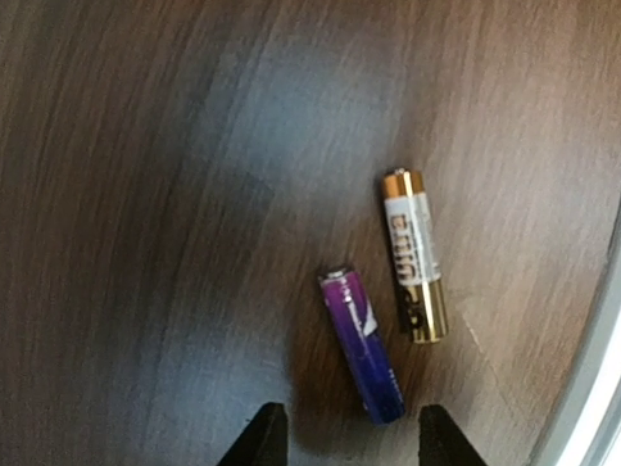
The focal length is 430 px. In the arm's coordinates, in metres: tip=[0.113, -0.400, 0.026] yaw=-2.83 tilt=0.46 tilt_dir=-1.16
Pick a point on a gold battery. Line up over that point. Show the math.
Gold battery: pixel (421, 306)
Going straight down, the gripper lands at: (355, 402)
Error right in the picture ≈ 0.016 m
Error up in the picture ≈ 0.027 m
Picture right, in the arm's axes = (cos(yaw), sin(yaw)) = (cos(-2.83), sin(-2.83)) = (-0.952, -0.307)
Picture up, in the arm's axes = (-sin(yaw), cos(yaw)) = (0.307, -0.952)
Move = error right · picture right + error up · picture up = 0.016 · (-0.952, -0.307) + 0.027 · (0.307, -0.952) = (-0.007, -0.031) m
New position = tip + move = (0.113, -0.400) + (-0.007, -0.031) = (0.106, -0.431) m
Length of the move = √((-0.007)² + (-0.031)²) = 0.032 m
Lined up to begin with (within 0.02 m)? 0.032 ≥ 0.02, so no
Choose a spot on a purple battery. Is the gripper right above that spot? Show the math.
Purple battery: pixel (347, 302)
Going straight down, the gripper lands at: (355, 402)
Error right in the picture ≈ -0.002 m
Error up in the picture ≈ 0.028 m
Picture right, in the arm's axes = (cos(yaw), sin(yaw)) = (cos(-2.83), sin(-2.83)) = (-0.952, -0.307)
Picture up, in the arm's axes = (-sin(yaw), cos(yaw)) = (0.307, -0.952)
Move = error right · picture right + error up · picture up = -0.002 · (-0.952, -0.307) + 0.028 · (0.307, -0.952) = (0.010, -0.026) m
New position = tip + move = (0.113, -0.400) + (0.010, -0.026) = (0.123, -0.426) m
Length of the move = √(0.010² + (-0.026)²) = 0.028 m
Lined up (within 0.02 m)? 0.028 ≥ 0.02, so no
